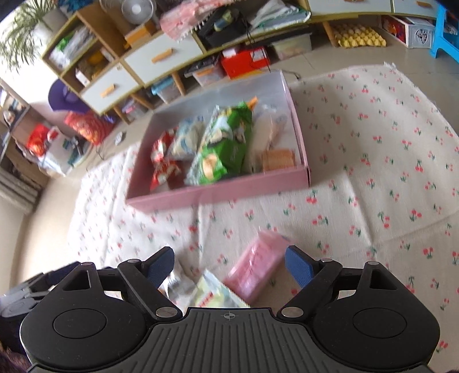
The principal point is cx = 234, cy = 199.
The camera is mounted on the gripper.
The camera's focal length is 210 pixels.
Estimate the offset from the camera to the green snack pack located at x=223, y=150 in centimeters, expressed along x right, y down, z forward.
Answer: (-0.7, -5.2, 23.3)
